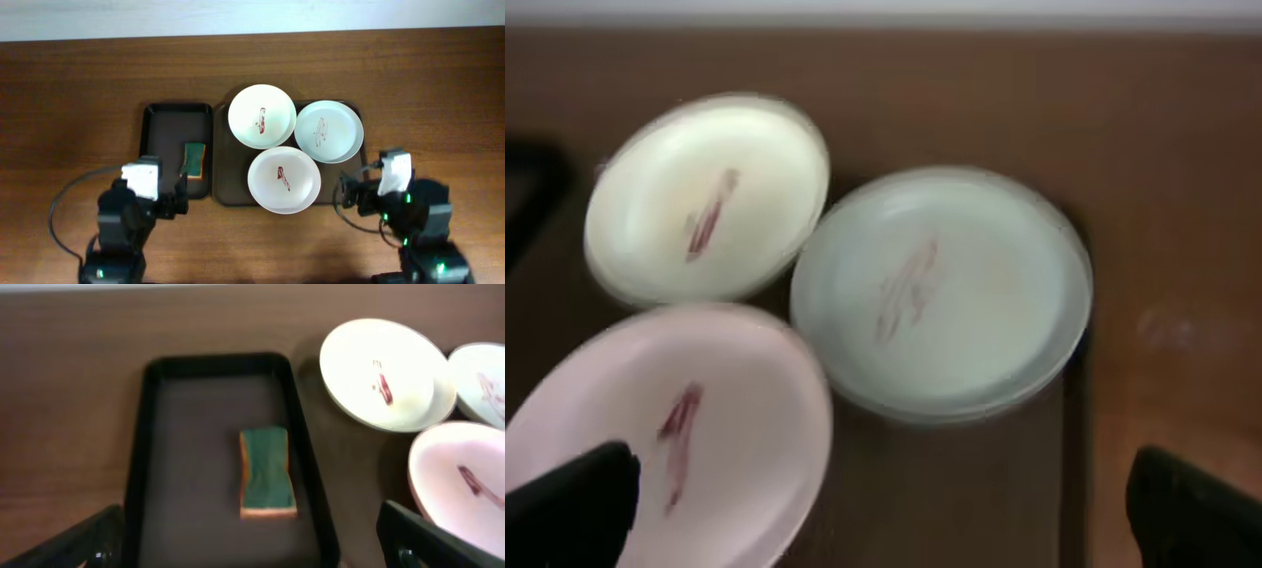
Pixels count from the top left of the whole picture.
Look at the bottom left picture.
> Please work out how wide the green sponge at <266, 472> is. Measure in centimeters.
4.8
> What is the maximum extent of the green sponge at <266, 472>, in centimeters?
9.5
